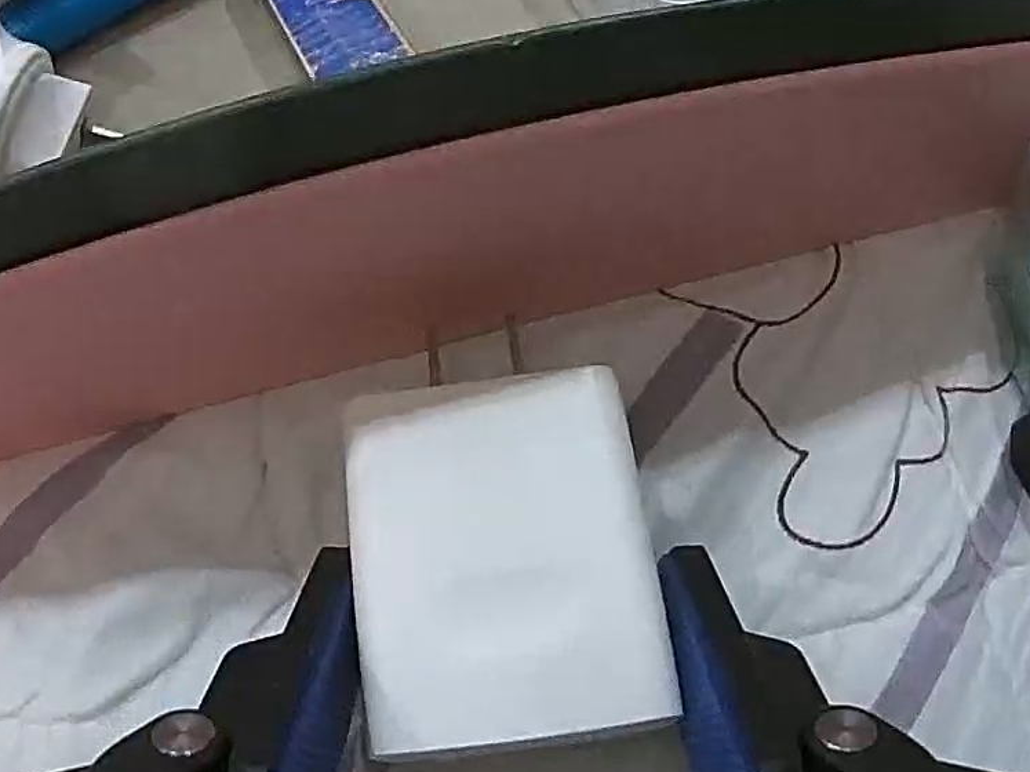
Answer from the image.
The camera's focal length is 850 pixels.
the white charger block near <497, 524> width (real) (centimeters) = 4
